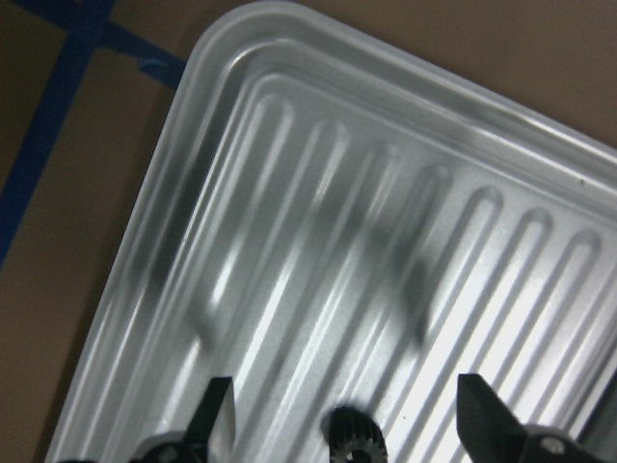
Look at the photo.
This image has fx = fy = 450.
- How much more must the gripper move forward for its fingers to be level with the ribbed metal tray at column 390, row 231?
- 0.9 centimeters
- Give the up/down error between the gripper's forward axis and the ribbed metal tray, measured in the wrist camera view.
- 5.7 centimeters up
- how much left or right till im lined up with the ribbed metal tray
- 1.7 centimeters right
